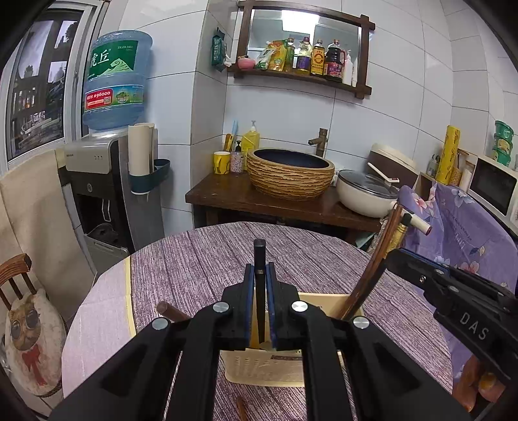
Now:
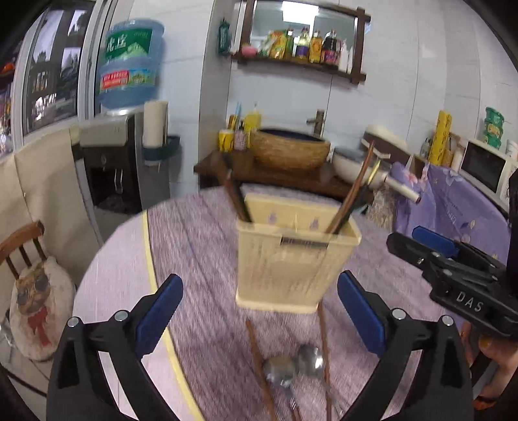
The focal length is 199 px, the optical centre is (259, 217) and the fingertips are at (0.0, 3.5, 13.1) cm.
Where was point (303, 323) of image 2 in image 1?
[298, 399]
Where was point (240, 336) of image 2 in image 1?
[230, 413]
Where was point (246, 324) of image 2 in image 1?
[237, 401]
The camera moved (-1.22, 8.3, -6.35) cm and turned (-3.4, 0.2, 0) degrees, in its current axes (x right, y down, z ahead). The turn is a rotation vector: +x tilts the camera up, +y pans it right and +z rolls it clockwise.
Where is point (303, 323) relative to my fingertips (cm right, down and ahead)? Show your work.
In image 1: (298, 399)
Lens distortion: too large to triangulate
Depth by eye ≈ 26.6 cm
Right of the camera ≈ 6.7 cm
Down from the camera ≈ 16.1 cm
Offset = (right, down, depth) - fingertips = (6.7, 16.1, 26.6) - (0.0, 3.5, 13.1) = (6.7, 12.6, 13.5) cm
Would the fingertips close on that exact spot? no
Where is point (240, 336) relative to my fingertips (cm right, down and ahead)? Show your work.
In image 1: (230, 413)
Lens distortion: too large to triangulate
Depth by eye ≈ 23.9 cm
Right of the camera ≈ -2.7 cm
Down from the camera ≈ 16.4 cm
Offset = (right, down, depth) - fingertips = (-2.7, 16.4, 23.9) - (0.0, 3.5, 13.1) = (-2.7, 12.9, 10.8) cm
Would the fingertips close on that exact spot? no
